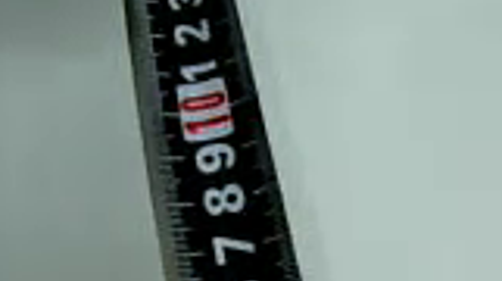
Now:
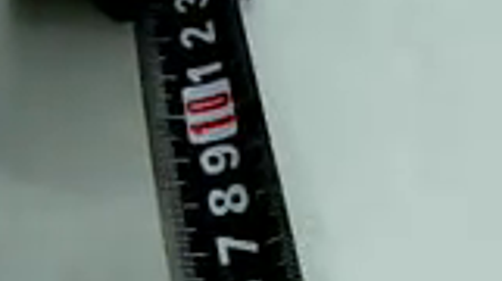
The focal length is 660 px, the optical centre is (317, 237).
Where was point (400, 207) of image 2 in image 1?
[357, 59]
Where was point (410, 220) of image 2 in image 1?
[367, 69]
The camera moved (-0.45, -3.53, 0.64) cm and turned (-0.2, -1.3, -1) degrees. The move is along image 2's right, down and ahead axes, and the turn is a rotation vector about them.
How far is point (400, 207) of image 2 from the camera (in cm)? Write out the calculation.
Same point in image 1: (357, 59)
Lens distortion: too large to triangulate
Depth by eye ≈ 14.2 cm
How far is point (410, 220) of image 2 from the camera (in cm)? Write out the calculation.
Same point in image 1: (367, 69)
Lens distortion: small
Without the rotation = (367, 69) rotated by (0.2, 1.3, 1) degrees = (385, 67)
Parallax in y = 67 − 220 = -153 px
Pixels from centre = 67 − 237 = -170 px
Depth = (focal length × move down − pixels from centre × move ahead) / parallax = (660 × (-3.53) − (-170) × 0.64) / (-153) = (-2329.8 − (-108.8)) / (-153) = -2221 / (-153) = 14.5 cm
